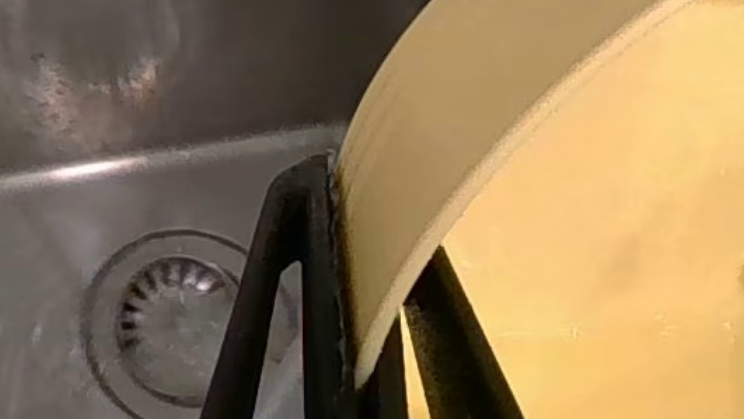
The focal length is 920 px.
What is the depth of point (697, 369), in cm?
16.6
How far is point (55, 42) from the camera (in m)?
0.423
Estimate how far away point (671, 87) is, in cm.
15.5
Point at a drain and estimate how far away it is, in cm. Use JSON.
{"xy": [166, 280], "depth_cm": 50.6}
